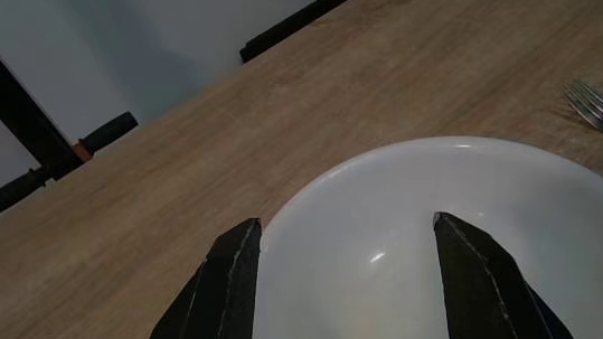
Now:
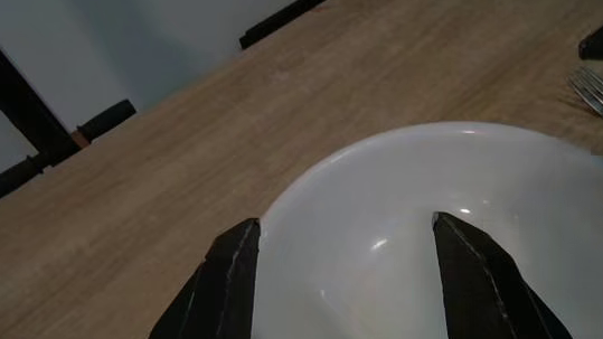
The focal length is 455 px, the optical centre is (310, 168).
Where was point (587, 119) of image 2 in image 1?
[582, 131]
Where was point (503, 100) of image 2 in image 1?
[500, 112]
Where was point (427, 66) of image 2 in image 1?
[425, 79]
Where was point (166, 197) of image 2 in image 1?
[167, 210]
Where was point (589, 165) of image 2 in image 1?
[582, 178]
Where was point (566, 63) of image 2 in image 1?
[561, 76]
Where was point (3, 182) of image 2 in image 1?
[6, 195]
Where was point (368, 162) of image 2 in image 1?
[367, 176]
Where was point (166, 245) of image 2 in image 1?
[168, 258]
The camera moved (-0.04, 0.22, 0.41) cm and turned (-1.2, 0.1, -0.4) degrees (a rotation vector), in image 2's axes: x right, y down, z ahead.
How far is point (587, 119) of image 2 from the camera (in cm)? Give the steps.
In image 1: (582, 131)
Lens distortion: small
Corrected for the turn = (582, 131) rotated by (1.2, -0.1, 0.4) degrees = (582, 123)
Parallax in x = 582 - 587 = -5 px, too small to triangulate
Estimated depth ≈ 25.2 cm
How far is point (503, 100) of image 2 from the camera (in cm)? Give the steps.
In image 1: (500, 112)
Lens distortion: small
Corrected for the turn = (500, 112) rotated by (1.2, -0.1, 0.4) degrees = (500, 104)
Parallax in y = 104 - 100 = 4 px, too small to triangulate
Estimated depth ≈ 28.2 cm
